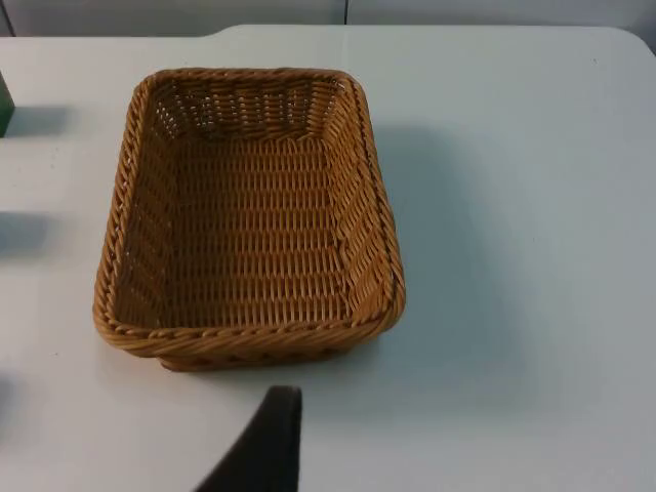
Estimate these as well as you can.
The range from the camera to the spot at (421, 422) is sixteen inches.
The estimated depth of the spot at (621, 366) from the camera is eighteen inches.
The camera is separated from the spot at (411, 112) by twenty-five inches.
Seen from the camera, the spot at (447, 35) lies further off than the spot at (583, 317) by about ten inches.
A string stretched from the spot at (447, 35) to the spot at (621, 366) would measure eighteen inches.
Looking at the spot at (33, 56) and the spot at (71, 432), what sits nearer the lens is the spot at (71, 432).
